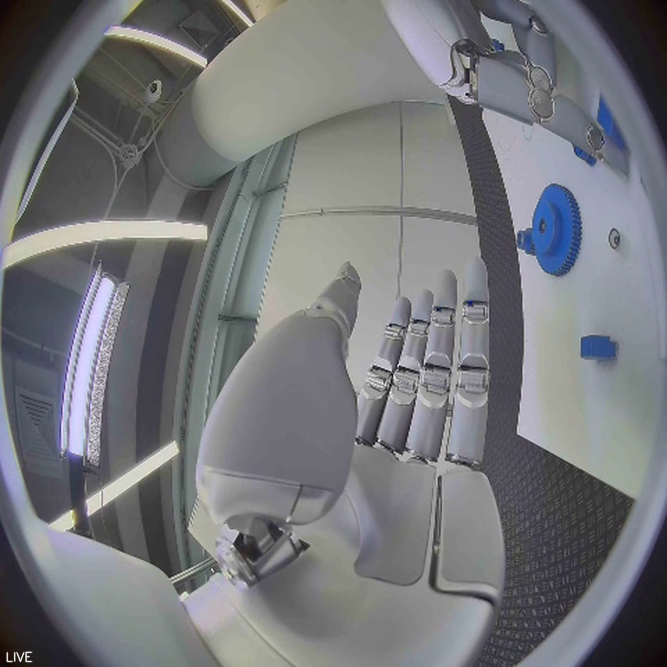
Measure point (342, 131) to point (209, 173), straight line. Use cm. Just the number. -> 113.3
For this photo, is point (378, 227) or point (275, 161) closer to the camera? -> point (378, 227)
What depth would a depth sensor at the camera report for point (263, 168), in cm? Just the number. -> 154.3
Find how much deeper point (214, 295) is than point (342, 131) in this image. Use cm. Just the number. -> 47.2
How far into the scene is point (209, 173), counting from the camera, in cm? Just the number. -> 115.2
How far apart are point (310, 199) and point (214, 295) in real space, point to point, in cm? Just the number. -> 107.9
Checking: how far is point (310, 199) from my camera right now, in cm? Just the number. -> 100.6
